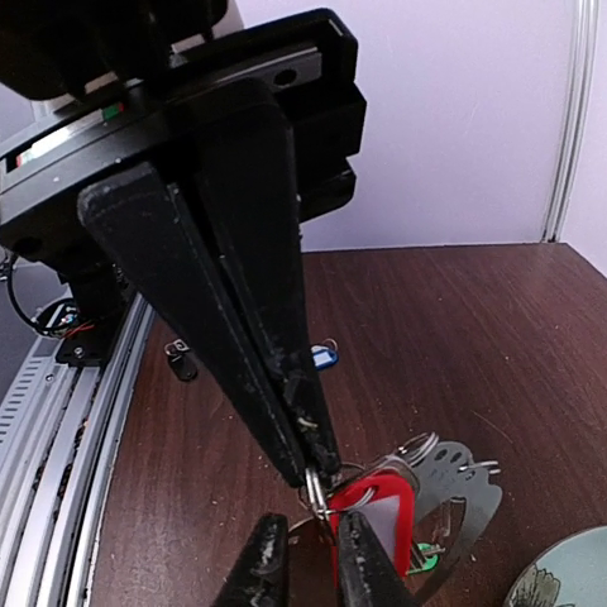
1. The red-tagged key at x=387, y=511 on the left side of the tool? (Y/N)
N.
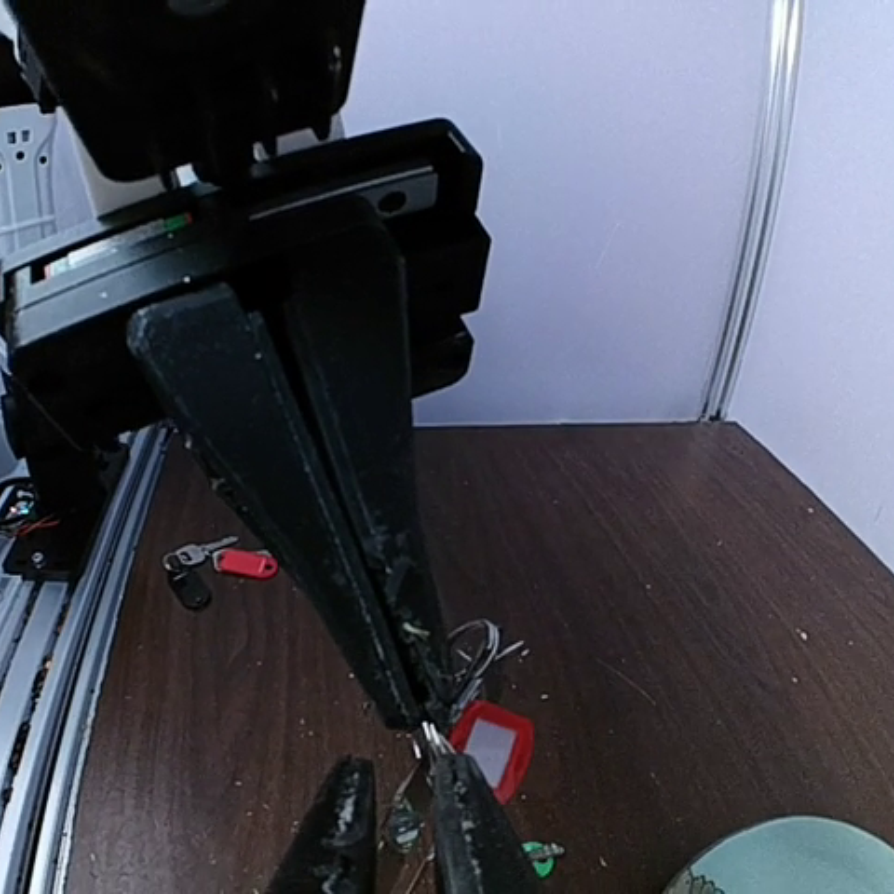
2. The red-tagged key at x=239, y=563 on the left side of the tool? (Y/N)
Y.
